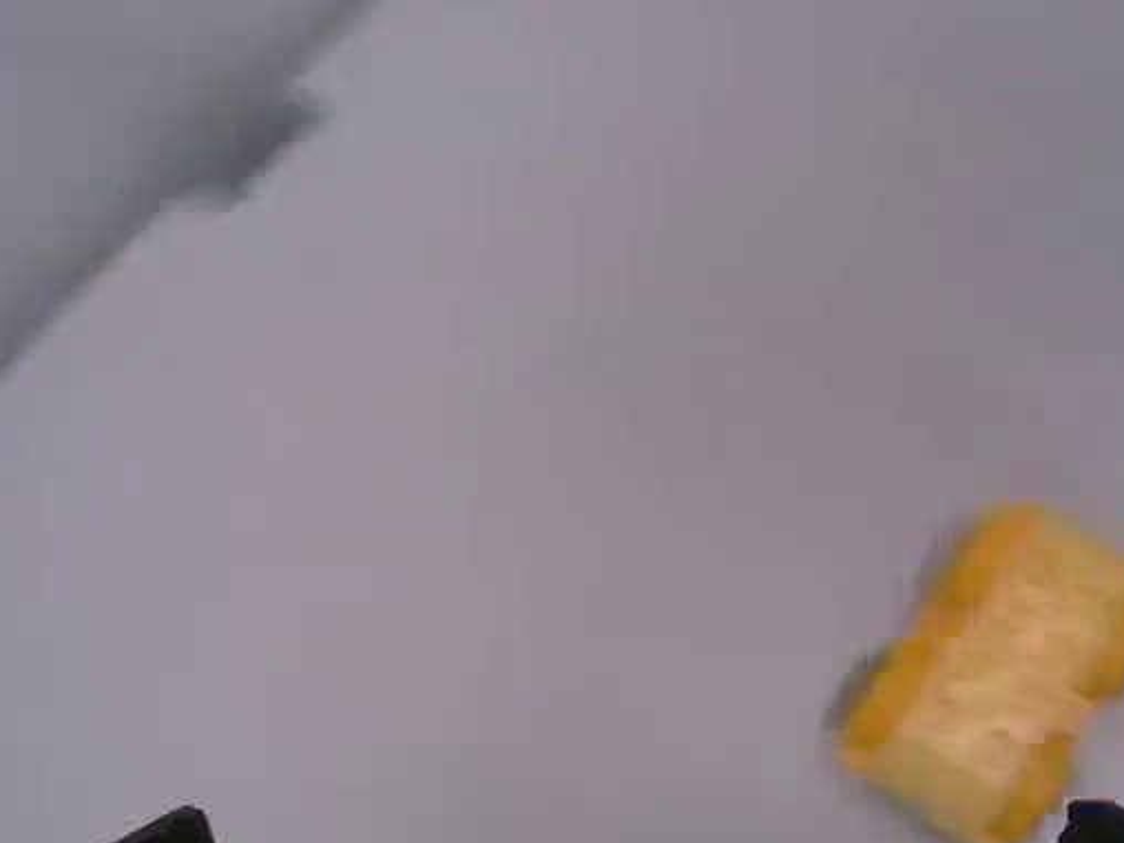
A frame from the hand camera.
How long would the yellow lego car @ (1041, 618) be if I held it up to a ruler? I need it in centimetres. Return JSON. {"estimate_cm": 9.2}
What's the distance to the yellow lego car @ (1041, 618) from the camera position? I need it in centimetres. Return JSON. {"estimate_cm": 23.2}
